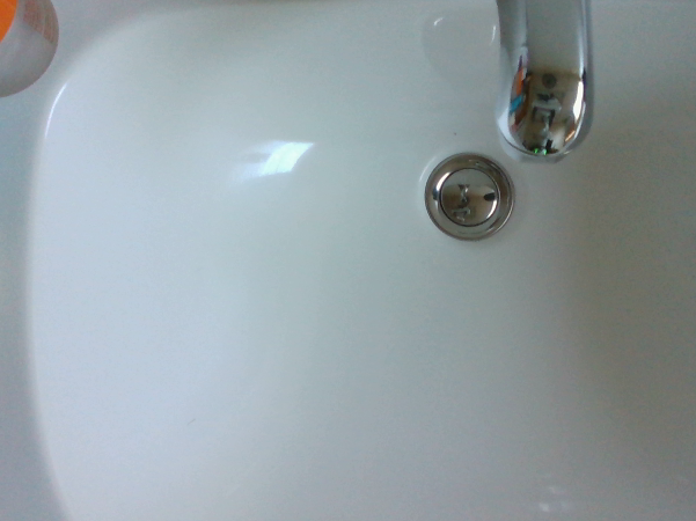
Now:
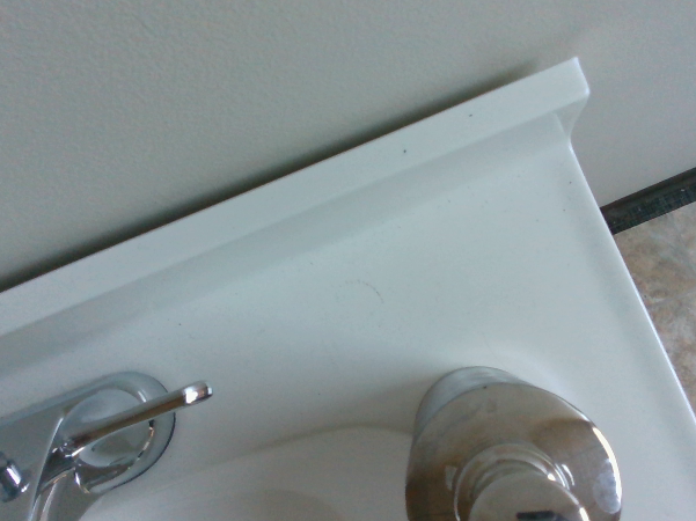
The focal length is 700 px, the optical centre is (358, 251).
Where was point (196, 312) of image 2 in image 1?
out of view
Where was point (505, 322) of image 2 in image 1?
out of view
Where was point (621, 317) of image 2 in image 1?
out of view
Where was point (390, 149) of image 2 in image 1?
out of view
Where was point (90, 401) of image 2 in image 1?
out of view
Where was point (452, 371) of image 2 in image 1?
out of view
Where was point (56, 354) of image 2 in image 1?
out of view
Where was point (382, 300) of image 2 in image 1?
out of view
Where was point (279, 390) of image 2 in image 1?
out of view
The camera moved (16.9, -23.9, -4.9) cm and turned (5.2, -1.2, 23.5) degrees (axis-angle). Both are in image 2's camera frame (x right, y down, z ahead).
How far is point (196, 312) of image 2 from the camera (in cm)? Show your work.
Same point in image 1: out of view, so can't triangulate
Depth by eye ≈ 36.2 cm
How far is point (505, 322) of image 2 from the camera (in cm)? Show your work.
Same point in image 1: out of view, so can't triangulate
Depth by eye ≈ 35.4 cm
